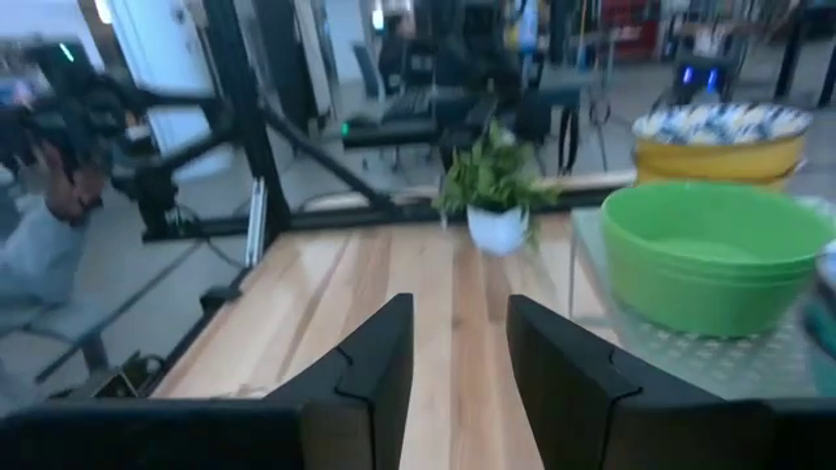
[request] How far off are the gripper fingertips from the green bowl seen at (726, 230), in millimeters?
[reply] 280 mm in a straight line.
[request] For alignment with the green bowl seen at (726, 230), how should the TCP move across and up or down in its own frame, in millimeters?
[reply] It's 205 mm right and 43 mm down in the gripper's frame.
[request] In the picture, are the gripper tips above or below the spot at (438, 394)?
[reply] The gripper tips appear above the spot at (438, 394) in the picture.
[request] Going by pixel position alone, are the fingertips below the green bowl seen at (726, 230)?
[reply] Yes.
